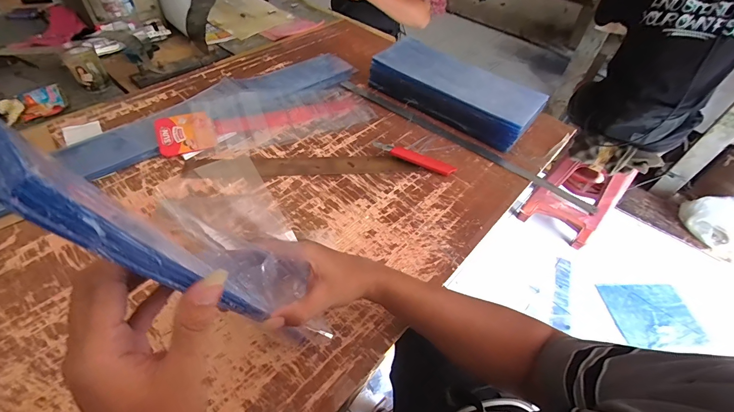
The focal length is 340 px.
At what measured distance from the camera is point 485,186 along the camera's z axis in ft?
2.12

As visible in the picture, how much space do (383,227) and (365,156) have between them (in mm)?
174

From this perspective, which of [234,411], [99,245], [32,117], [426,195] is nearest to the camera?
[99,245]

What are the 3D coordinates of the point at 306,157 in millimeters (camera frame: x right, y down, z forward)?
(-120, -97, 666)

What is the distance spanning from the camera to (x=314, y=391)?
1.336 ft

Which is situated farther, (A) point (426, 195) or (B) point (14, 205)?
(A) point (426, 195)

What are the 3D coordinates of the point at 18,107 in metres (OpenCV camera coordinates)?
(-0.708, -0.200, 0.682)

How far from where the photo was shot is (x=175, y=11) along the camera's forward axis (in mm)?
971

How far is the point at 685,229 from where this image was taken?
1690 mm

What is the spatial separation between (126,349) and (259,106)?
592 millimetres

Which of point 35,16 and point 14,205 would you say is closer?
point 14,205

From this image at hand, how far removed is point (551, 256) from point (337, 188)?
5.075 feet

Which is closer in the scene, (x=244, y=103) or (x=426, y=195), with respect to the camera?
(x=426, y=195)

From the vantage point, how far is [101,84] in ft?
2.45

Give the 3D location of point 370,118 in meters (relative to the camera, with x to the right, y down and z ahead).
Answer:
(0.007, -0.199, 0.760)

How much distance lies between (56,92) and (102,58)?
0.602 feet

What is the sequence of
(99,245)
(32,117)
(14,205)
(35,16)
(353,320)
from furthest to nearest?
(35,16) > (32,117) > (353,320) > (99,245) > (14,205)

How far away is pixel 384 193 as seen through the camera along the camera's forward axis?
0.62m

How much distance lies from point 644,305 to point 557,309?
36.6 centimetres

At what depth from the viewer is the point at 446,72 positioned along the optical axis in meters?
0.77

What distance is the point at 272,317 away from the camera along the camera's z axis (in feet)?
1.03

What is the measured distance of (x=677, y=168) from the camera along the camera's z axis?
1.75 m

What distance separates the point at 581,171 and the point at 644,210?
0.53m
